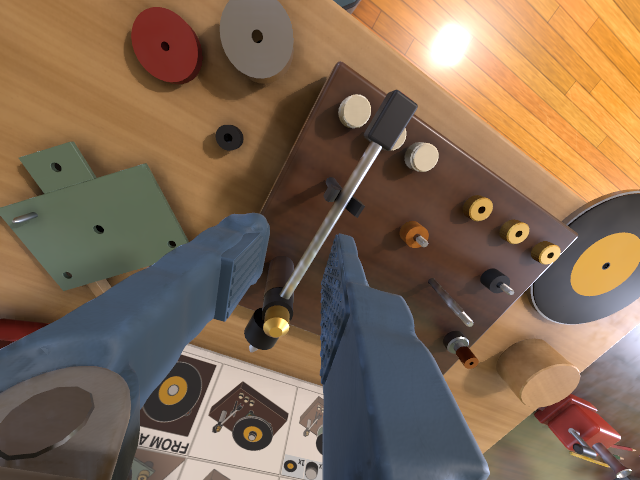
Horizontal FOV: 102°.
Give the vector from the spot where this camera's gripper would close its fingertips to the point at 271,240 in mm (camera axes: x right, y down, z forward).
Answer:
(-46, -10, 81)

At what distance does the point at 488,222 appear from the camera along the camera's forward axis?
23.7 centimetres

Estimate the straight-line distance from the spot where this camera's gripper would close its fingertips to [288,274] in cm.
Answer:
7.1

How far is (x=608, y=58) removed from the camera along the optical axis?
3.166 feet

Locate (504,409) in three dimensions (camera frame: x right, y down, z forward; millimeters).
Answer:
(298, 274, 420)

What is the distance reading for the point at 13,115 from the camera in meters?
0.206

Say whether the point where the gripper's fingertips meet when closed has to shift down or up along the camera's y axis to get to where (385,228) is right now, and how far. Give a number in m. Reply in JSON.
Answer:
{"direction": "up", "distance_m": 0.020}

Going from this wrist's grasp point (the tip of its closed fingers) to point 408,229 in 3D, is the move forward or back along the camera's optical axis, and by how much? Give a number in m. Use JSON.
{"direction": "forward", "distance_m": 0.076}

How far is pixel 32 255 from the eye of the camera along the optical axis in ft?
0.824

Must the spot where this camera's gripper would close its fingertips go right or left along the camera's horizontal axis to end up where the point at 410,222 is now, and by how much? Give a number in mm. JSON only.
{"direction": "right", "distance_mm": 75}

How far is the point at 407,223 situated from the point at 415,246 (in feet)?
0.069

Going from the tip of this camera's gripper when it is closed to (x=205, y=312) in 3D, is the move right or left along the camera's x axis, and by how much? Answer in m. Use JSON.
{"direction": "left", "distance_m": 0.044}

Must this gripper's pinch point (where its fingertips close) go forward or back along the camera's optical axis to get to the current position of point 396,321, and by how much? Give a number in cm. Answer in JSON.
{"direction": "back", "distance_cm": 6.9}

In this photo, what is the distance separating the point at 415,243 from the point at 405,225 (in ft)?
0.058

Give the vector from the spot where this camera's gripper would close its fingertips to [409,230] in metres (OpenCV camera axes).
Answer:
(0.071, -0.018, 0.074)

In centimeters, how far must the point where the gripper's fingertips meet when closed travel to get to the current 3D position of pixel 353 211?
3.3

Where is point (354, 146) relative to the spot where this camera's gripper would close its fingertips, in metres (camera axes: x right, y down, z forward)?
(0.023, -0.082, 0.056)

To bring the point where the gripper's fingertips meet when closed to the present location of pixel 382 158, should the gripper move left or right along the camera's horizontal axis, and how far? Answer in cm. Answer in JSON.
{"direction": "right", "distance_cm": 4.6}

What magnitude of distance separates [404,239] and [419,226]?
16mm

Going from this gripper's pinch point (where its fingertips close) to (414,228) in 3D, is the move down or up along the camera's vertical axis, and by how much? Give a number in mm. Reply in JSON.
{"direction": "up", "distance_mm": 20}
